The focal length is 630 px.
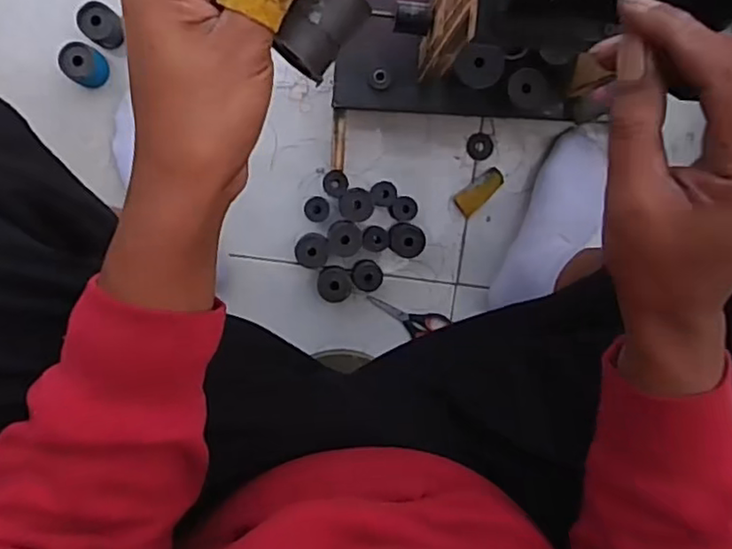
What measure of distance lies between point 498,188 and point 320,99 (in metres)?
0.262

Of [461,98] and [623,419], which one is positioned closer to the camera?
[623,419]

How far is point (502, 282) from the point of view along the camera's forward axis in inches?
32.97

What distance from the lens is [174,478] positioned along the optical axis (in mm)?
356

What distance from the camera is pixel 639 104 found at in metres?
0.269

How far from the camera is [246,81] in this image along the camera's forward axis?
0.966 ft

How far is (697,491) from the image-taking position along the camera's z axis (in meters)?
0.347

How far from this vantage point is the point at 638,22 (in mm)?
258

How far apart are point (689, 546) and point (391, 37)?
1.953ft

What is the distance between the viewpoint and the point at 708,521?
34.6 cm

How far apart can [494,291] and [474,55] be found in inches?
12.19

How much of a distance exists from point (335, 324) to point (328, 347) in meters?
0.034

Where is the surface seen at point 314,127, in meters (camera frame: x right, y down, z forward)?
(-0.068, -0.193, 0.829)

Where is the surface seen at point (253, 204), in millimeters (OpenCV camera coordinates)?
(-147, -91, 829)

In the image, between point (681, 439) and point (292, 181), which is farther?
point (292, 181)

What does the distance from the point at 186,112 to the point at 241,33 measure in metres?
0.044

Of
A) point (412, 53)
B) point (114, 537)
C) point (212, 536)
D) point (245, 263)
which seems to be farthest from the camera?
point (245, 263)

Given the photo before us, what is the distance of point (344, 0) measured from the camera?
336 millimetres

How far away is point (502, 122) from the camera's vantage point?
837mm

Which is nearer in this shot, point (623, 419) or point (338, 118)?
point (623, 419)

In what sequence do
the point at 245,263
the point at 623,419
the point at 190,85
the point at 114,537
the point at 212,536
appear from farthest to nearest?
the point at 245,263
the point at 212,536
the point at 623,419
the point at 114,537
the point at 190,85

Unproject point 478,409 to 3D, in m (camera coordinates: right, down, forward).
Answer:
(0.093, 0.111, 0.518)

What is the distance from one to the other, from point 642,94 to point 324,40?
0.166 meters
